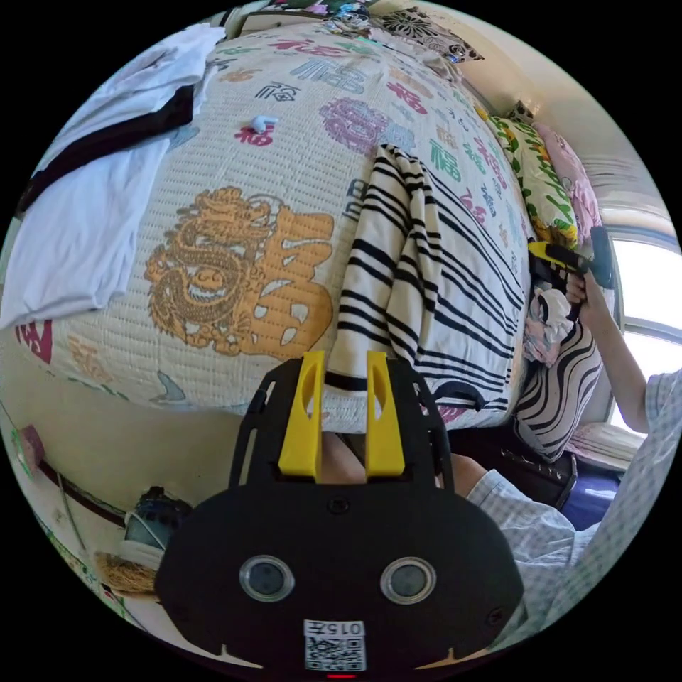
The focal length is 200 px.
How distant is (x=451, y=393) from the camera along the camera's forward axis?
0.31m

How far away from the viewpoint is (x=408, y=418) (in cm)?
7.7

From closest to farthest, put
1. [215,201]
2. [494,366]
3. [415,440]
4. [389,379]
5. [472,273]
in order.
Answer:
[415,440], [389,379], [215,201], [472,273], [494,366]

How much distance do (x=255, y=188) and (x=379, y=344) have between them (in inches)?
8.46

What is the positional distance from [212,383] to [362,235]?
21.1 centimetres

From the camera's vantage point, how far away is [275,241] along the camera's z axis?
0.17 meters

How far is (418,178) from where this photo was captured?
0.19m

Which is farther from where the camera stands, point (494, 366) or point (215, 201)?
point (494, 366)

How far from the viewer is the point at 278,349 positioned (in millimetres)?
180

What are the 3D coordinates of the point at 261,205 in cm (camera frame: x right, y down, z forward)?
(-8.0, -14.1, 15.8)

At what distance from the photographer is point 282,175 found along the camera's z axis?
6.27 inches

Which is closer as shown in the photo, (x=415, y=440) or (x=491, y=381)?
(x=415, y=440)

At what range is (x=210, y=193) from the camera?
0.13 m

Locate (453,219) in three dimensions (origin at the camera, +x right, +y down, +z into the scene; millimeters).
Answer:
(185, -215, 260)

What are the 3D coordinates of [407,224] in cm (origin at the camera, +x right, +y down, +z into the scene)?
(8.4, -15.9, 22.1)

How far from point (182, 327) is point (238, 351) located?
0.182 ft

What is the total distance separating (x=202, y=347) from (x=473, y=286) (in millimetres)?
404

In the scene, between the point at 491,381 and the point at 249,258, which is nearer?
the point at 249,258

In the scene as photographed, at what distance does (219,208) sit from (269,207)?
51 mm

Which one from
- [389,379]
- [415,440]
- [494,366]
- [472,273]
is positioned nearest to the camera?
[415,440]

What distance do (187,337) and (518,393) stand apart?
0.92 metres

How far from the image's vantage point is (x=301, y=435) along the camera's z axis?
0.07 metres

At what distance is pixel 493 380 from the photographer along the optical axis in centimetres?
37.7
